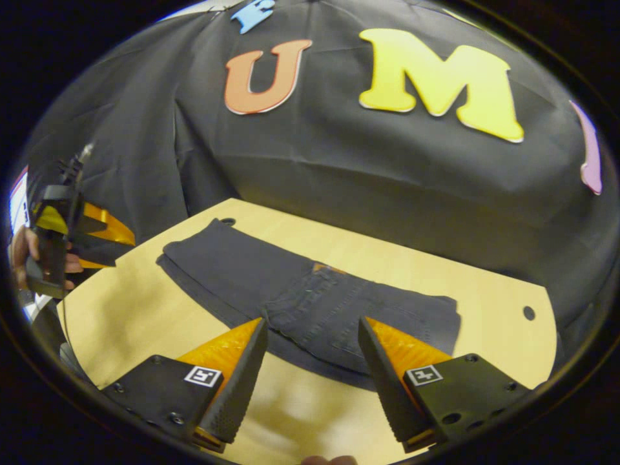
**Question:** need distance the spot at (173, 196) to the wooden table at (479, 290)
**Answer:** 106.1 cm

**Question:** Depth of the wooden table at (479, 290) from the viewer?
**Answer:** 33.8 cm

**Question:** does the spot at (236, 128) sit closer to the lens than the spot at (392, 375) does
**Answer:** no

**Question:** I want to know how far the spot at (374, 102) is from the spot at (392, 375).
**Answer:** 52.1 cm

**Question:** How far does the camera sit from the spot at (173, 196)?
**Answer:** 70.1 cm

